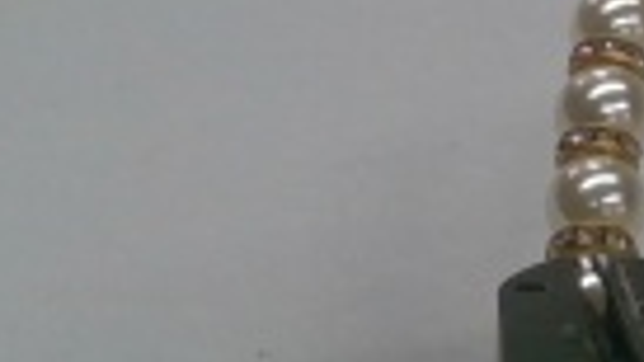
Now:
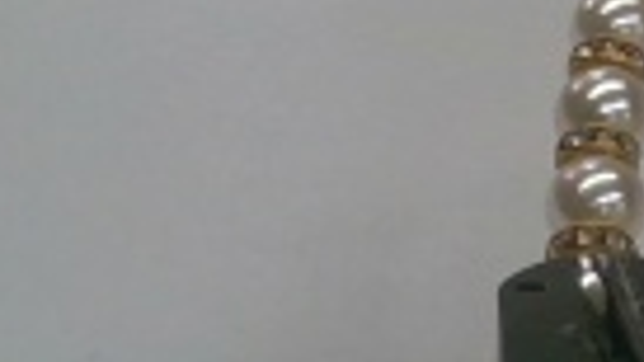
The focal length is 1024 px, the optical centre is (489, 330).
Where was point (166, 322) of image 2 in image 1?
[509, 140]
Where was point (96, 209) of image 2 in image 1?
[424, 37]
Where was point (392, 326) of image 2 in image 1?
out of view
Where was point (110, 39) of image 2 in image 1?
out of view
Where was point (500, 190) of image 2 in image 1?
out of view
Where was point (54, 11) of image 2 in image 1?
out of view
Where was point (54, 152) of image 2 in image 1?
out of view
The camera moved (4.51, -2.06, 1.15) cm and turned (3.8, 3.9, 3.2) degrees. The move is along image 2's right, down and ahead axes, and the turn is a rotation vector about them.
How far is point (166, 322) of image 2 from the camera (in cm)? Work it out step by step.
Same point in image 1: (509, 140)
Lens distortion: small
Corrected for the turn = (509, 140) rotated by (-3.8, -3.9, -3.2) degrees = (431, 210)
Parallax in x = 431 − 166 = 265 px
Pixels from centre = 431 − 489 = -58 px
Depth = (focal length × move right − pixels from centre × move ahead) ÷ parallax = (1024 × 4.51 − (-58) × 1.15) ÷ 265 = (4618.24 − (-66.7)) ÷ 265 = 4684.94 ÷ 265 = 17.7 cm
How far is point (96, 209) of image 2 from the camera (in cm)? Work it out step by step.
Same point in image 1: (424, 37)
Lens distortion: small
Corrected for the turn = (424, 37) rotated by (-3.8, -3.9, -3.2) degrees = (341, 113)
Parallax in x = 341 − 96 = 245 px
Pixels from centre = 341 − 489 = -148 px
Depth = (focal length × move right − pixels from centre × move ahead) ÷ parallax = (1024 × 4.51 − (-148) × 1.15) ÷ 245 = (4618.24 − (-170.2)) ÷ 245 = 4788.44 ÷ 245 = 19.5 cm
